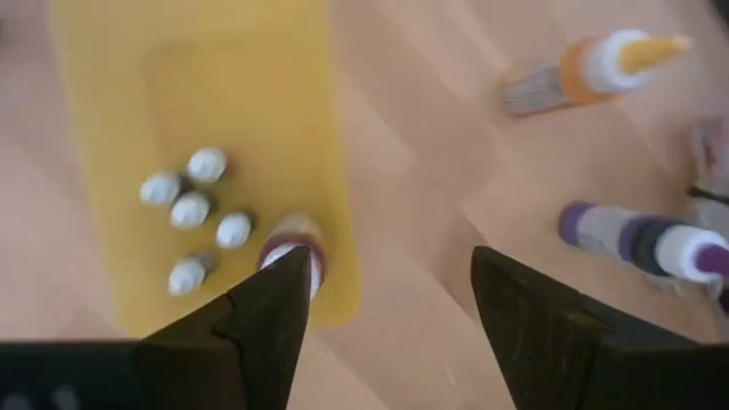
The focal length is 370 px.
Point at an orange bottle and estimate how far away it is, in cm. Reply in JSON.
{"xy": [604, 67], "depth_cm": 17.1}
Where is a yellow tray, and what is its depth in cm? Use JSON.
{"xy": [196, 73], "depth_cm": 23.4}
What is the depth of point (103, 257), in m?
0.244
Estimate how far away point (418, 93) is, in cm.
25.0
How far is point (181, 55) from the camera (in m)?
0.232
